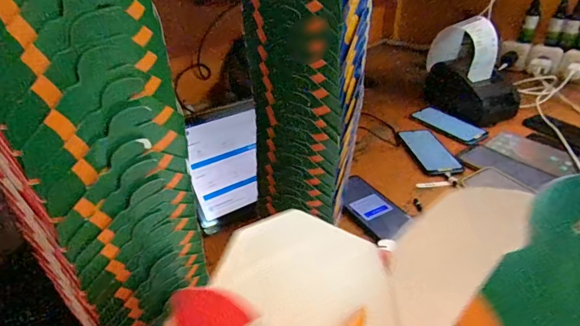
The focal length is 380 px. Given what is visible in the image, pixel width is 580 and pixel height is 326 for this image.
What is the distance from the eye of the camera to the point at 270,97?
0.39 m

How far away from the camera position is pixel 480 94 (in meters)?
0.88

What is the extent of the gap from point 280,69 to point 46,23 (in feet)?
0.69

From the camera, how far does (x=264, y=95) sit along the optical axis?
388 mm

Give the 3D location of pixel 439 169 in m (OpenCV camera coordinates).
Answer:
(0.277, 0.013, 0.708)

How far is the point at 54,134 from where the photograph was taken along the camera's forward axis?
198 mm

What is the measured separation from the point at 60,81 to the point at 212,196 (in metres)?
0.40

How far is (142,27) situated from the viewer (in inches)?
8.33

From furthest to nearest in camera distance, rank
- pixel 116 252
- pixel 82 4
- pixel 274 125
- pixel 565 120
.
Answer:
pixel 565 120
pixel 274 125
pixel 116 252
pixel 82 4

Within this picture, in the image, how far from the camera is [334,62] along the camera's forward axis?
0.34 meters

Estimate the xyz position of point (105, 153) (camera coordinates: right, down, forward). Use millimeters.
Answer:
(-105, -5, 219)

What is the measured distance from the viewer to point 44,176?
0.21 metres

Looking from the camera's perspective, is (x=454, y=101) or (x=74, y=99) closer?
(x=74, y=99)

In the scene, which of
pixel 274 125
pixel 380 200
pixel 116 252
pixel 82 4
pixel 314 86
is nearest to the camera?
pixel 82 4

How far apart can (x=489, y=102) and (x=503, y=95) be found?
0.04m

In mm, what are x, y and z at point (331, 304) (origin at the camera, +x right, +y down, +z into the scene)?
(19, 65, 177)

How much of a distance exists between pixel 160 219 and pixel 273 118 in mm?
168

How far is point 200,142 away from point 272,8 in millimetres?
293

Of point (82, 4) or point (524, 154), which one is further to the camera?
point (524, 154)

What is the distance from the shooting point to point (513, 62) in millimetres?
1114

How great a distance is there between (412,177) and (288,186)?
35.0 cm

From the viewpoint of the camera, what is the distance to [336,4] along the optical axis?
1.022ft

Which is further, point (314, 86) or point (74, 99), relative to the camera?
point (314, 86)
